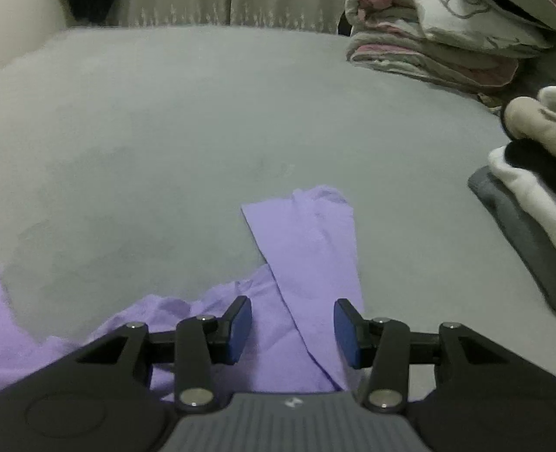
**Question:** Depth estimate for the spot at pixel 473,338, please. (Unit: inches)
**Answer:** Maybe 3.0 in.

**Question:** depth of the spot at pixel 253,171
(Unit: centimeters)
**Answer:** Depth: 29.2 cm.

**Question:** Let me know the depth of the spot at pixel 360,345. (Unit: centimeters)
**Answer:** Its depth is about 8.9 cm.

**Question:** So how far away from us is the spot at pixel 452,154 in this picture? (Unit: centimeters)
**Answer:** Roughly 37.0 cm from the viewpoint.

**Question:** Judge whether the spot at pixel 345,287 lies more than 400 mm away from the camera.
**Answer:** no

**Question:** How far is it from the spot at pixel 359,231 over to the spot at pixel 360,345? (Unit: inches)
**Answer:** Just about 6.3 in.

